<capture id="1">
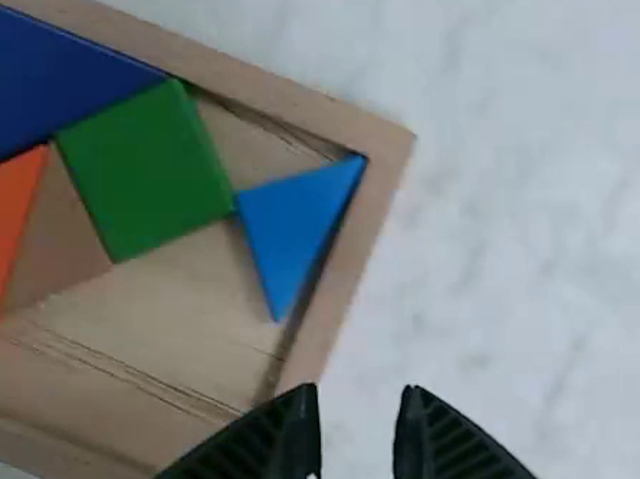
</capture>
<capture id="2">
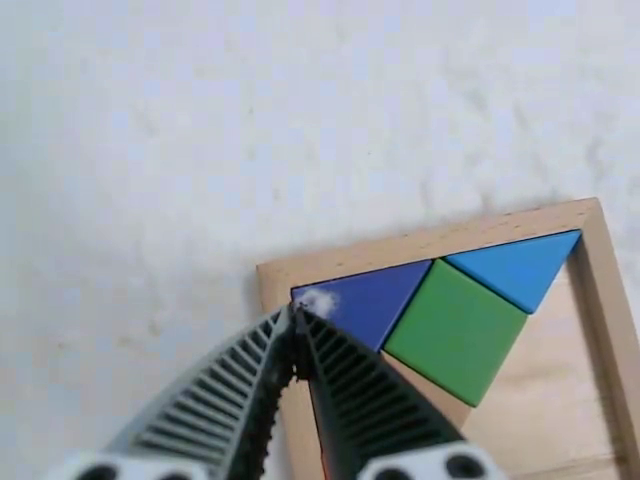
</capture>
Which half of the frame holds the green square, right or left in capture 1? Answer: Left.
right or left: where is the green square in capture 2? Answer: Right.
